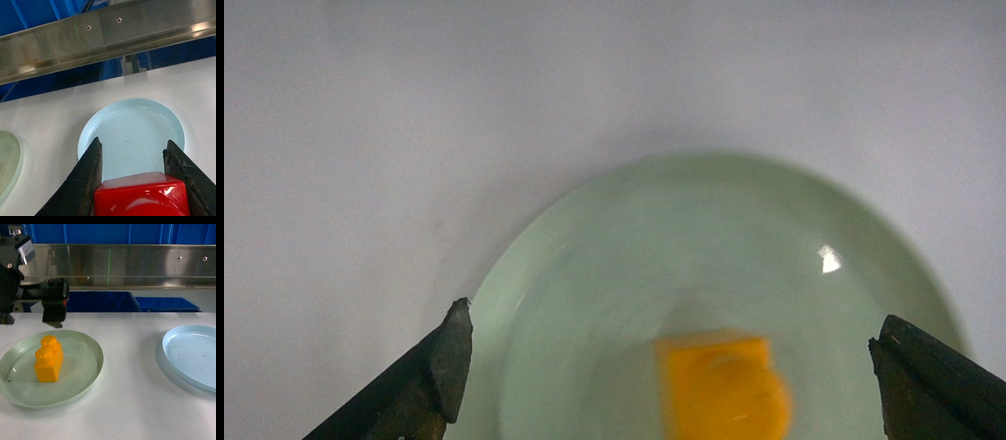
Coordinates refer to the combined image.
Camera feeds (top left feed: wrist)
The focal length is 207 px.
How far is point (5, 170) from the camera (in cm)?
39.8
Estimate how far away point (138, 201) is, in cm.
6.6
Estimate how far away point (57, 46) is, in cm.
41.0
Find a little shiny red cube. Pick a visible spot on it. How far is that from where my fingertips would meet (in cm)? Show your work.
Where the fingertips would meet: pixel (132, 144), depth ≈ 10.1 cm
Little shiny red cube: pixel (141, 196), depth ≈ 6.7 cm
Forward = object depth - fingertip depth = 6.7 - 10.1 = -3.4 cm
Right of the fingertips ≈ 0.0 cm
Down from the fingertips ≈ 0.9 cm
Distance = √(forward² + right² + down²) = √((-3.4)² + 0.0² + 0.9²) = 3.5 cm
